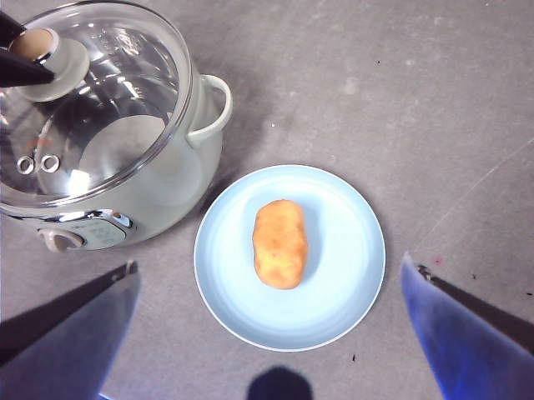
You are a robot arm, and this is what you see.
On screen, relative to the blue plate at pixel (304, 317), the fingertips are higher.
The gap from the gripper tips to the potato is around 235 mm.
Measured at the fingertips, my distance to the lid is 422 mm.
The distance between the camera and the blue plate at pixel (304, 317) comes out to 387 mm.
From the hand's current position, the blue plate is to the right.
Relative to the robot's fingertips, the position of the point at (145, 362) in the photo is lower.
